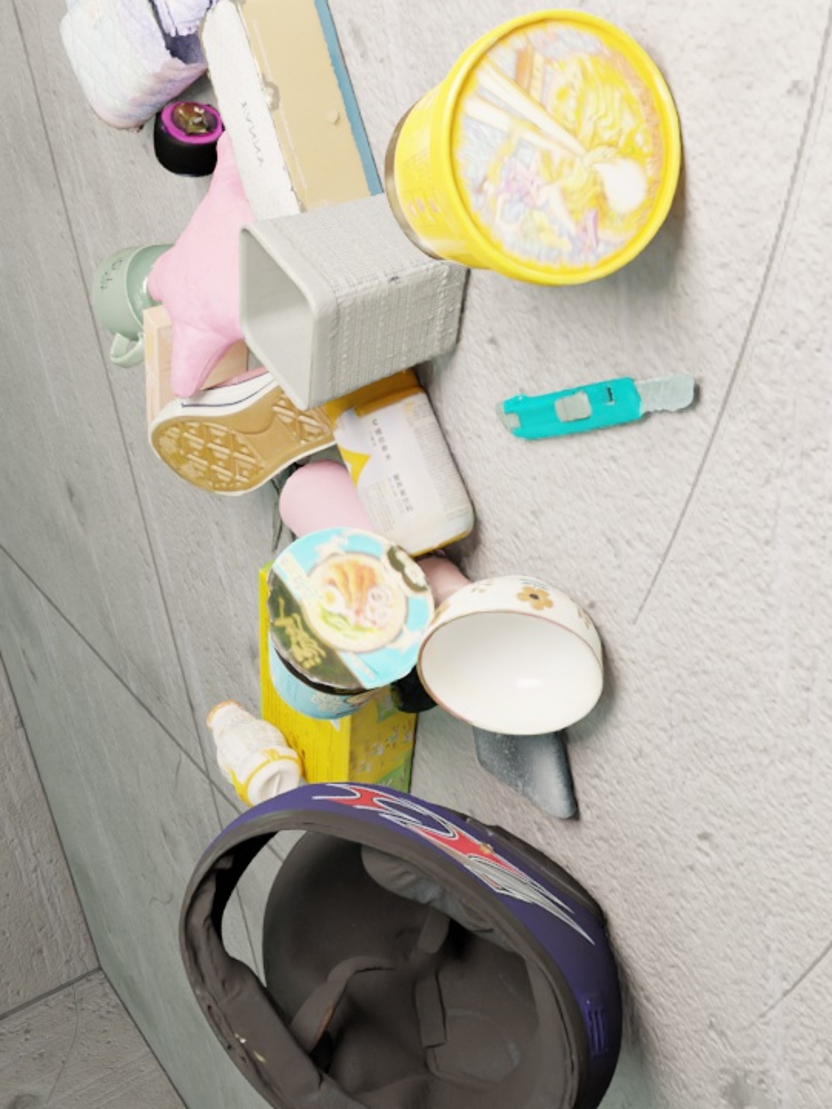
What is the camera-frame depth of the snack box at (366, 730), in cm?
121.4
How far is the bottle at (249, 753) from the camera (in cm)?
125.8
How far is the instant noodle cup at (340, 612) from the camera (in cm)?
94.4
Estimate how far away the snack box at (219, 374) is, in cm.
121.1
